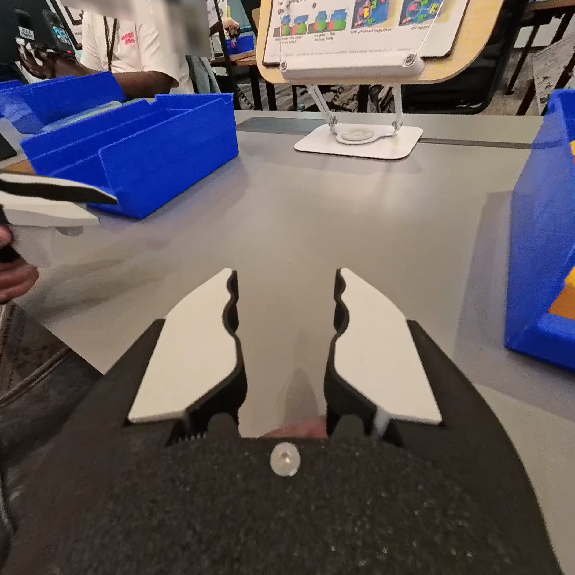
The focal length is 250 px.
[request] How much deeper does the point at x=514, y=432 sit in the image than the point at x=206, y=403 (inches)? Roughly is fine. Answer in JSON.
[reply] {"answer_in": 3}
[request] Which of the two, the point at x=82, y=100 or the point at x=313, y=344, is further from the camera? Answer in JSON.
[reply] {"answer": "point at x=82, y=100"}
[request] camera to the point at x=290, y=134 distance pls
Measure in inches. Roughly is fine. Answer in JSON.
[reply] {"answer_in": 23}
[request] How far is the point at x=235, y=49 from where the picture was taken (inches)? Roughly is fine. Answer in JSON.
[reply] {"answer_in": 98}
